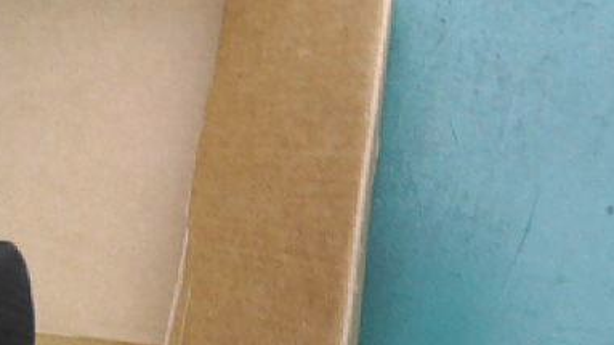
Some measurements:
[request] Would you say the box at pixel (106, 61) is less than 20 centimetres from the gripper's fingertips? Reply YES or NO.
[reply] NO
